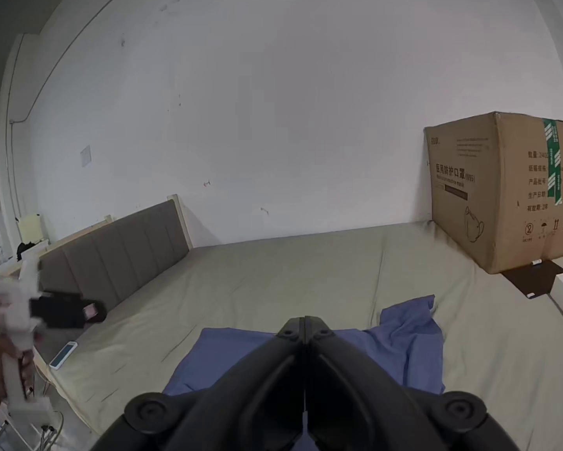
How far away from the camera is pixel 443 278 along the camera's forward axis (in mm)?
552

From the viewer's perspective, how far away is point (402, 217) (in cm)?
108.6

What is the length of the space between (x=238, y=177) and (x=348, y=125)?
0.67 m

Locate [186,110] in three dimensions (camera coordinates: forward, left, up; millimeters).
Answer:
(1196, 602, 710)

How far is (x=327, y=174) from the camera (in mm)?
1120

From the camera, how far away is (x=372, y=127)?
3.235 feet

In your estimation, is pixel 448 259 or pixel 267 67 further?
pixel 267 67

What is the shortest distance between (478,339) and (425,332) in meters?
0.13

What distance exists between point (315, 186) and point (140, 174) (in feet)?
4.18

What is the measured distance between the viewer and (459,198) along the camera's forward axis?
0.68 metres

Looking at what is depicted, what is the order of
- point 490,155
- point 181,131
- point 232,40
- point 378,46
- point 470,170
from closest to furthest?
point 490,155 → point 470,170 → point 378,46 → point 232,40 → point 181,131

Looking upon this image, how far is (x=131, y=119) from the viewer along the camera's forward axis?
51.70 inches

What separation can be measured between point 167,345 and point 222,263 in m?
0.57

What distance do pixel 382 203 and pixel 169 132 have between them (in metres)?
1.37

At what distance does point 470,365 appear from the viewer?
0.871 ft

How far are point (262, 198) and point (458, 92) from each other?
126.3cm

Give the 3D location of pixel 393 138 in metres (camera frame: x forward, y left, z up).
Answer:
(0.974, -0.560, 0.443)

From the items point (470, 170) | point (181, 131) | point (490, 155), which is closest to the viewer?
point (490, 155)

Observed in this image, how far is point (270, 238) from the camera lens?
128.2 cm

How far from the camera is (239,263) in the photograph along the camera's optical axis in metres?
1.03

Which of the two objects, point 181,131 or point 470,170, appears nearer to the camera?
point 470,170

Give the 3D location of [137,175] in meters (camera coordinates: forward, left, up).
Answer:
(1.435, 1.094, 0.374)

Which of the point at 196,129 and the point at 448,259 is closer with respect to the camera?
the point at 448,259
